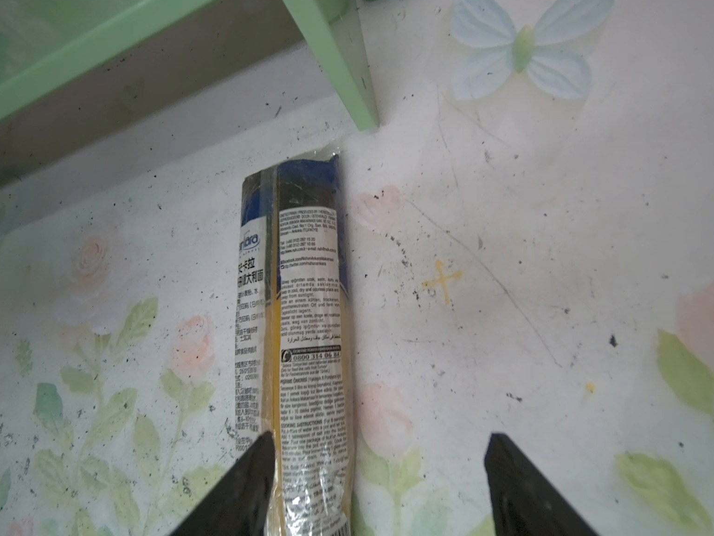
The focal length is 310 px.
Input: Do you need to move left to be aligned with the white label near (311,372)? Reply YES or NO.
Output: YES
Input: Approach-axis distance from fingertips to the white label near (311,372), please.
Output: 0.072 m
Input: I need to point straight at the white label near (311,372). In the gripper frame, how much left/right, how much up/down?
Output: 0.042 m to the left; 0.040 m down
